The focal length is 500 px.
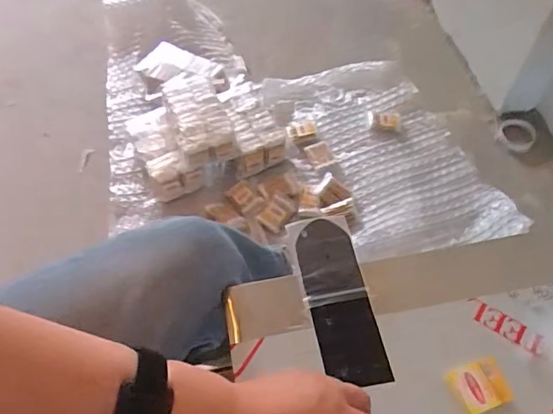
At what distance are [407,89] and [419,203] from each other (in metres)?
0.34

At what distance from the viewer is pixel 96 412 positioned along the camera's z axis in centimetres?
31.8

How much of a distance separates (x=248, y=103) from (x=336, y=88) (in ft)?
0.81

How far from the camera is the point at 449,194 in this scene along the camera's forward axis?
1.10m

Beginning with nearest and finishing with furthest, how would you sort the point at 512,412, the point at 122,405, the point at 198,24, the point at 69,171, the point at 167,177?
the point at 122,405 < the point at 512,412 < the point at 167,177 < the point at 69,171 < the point at 198,24

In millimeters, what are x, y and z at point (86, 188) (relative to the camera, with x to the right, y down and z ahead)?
(-444, -42, 1160)

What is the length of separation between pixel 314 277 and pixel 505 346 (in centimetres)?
19.2

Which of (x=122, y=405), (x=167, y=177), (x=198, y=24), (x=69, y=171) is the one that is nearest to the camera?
(x=122, y=405)

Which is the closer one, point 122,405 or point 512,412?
point 122,405

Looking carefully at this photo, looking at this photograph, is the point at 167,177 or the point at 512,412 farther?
the point at 167,177

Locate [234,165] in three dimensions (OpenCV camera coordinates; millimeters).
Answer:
(-94, -93, 1109)

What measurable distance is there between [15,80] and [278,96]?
764 millimetres

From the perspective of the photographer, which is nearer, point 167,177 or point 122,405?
point 122,405

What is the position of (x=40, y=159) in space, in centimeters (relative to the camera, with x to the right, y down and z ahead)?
(-57.9, -11.7, 122.2)

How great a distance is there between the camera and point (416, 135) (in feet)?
3.90

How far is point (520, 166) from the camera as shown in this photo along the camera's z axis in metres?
1.12

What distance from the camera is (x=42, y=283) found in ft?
1.50

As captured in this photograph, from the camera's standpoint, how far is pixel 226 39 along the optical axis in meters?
1.41

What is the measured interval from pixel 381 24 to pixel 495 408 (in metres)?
1.26

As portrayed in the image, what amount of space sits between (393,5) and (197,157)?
943 millimetres

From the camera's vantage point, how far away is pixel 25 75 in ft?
4.66

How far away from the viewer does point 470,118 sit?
1219 millimetres

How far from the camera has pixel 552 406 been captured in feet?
1.46
